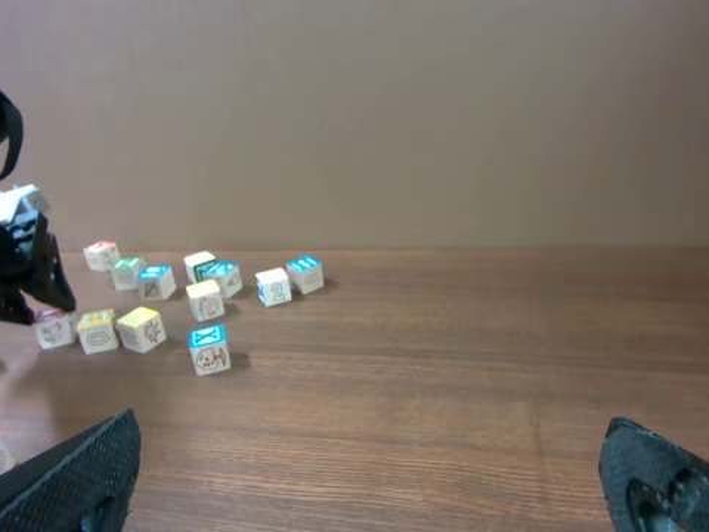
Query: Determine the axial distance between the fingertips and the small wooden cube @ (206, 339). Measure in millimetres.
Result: approximately 280 millimeters
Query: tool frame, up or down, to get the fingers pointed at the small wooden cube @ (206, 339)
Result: down
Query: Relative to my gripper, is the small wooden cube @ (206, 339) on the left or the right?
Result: left
